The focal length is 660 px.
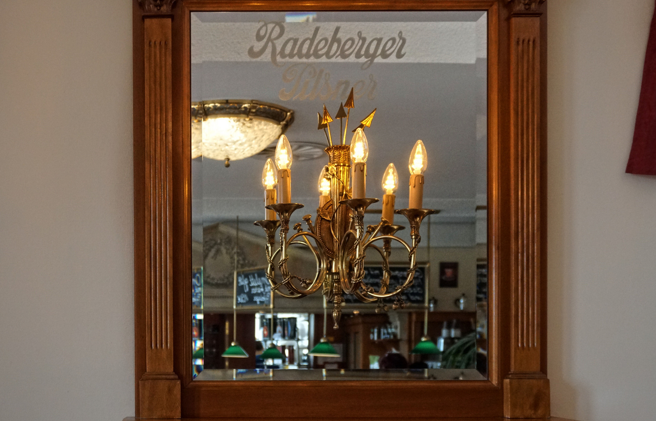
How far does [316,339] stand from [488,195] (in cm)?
57

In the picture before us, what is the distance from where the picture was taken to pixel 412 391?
1.67m

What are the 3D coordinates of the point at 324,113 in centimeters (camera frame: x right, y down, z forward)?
(-1, -25, 169)

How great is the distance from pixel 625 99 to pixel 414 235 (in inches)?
26.7

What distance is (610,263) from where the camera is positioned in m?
1.72

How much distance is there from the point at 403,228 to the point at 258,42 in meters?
0.61

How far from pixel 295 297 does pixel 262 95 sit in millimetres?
525

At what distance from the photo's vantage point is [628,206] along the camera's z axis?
5.67ft

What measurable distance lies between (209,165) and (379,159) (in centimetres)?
43

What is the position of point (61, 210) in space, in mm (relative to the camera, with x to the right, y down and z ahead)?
(-685, 1, 1699)

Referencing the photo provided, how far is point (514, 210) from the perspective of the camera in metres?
1.68

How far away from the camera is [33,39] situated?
5.60ft

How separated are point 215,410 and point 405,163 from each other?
78cm

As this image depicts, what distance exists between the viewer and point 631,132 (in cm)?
173

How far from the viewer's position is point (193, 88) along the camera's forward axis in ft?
5.57

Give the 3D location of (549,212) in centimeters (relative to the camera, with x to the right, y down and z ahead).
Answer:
(58, 1, 172)

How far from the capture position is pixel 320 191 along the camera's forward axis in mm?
1670

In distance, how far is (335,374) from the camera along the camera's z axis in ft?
5.50
